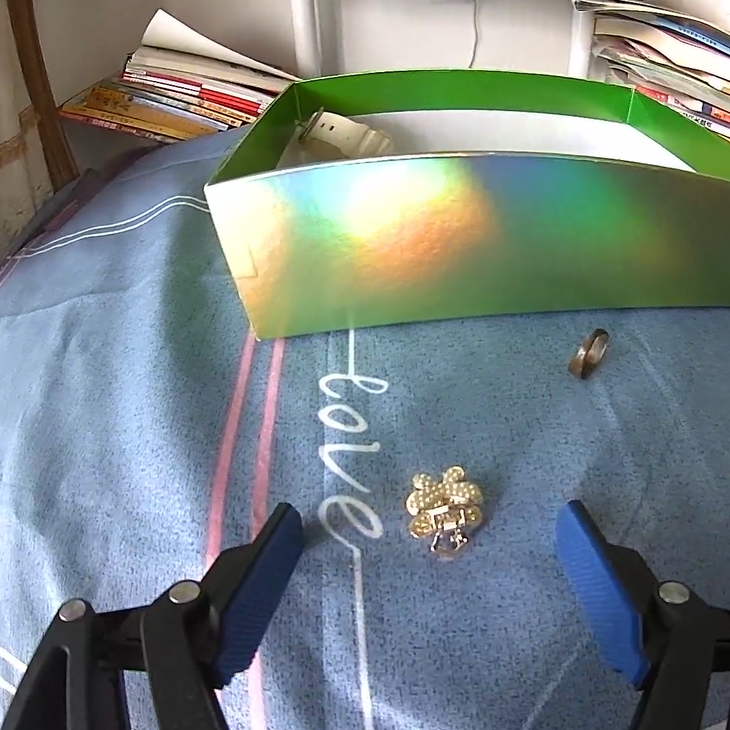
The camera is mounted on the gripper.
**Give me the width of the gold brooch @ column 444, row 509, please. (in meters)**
About 0.020 m.

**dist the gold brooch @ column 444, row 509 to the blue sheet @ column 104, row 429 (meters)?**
I'd say 0.145 m.

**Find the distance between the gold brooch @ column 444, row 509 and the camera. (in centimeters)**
11.4 cm or so.

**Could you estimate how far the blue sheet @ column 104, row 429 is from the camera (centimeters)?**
Estimated at 14.1 cm.

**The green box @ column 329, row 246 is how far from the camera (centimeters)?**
It's roughly 13.5 cm from the lens.

